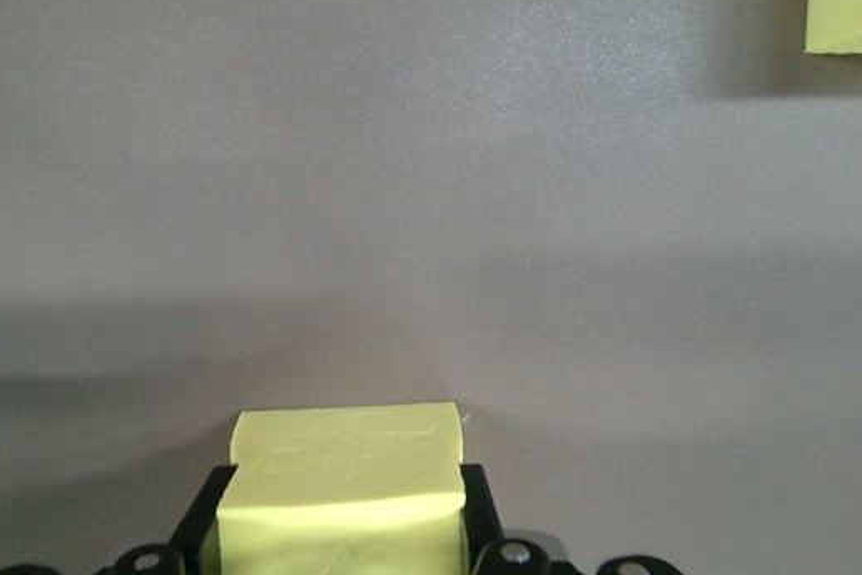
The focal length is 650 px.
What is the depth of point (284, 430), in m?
0.169
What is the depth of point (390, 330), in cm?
18.8
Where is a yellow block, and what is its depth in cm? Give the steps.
Pixel: (343, 500)
Edges: (219, 530), (461, 530)
Apparent size = 461 − 219 = 242 px
True size ≈ 4.8 cm
Depth = focal length × true size ÷ apparent size = 650 × 4.8 ÷ 242 = 12.9 cm
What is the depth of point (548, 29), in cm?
18.0
